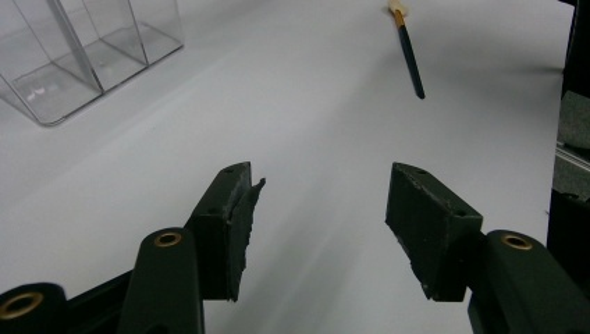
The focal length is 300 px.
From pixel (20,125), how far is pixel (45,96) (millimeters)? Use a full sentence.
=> The distance from pixel (20,125) to pixel (45,96) is 31 millimeters.
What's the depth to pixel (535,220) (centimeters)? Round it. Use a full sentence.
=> In camera coordinates, pixel (535,220) has a depth of 21 centimeters.
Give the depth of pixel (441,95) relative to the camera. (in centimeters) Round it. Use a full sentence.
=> Pixel (441,95) has a depth from the camera of 27 centimeters.
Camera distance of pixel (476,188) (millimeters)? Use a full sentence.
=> Pixel (476,188) sits 217 millimeters from the camera.
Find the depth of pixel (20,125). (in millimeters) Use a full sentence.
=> Pixel (20,125) lies at roughly 196 millimeters from the camera.
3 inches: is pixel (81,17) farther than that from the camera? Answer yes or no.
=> Yes
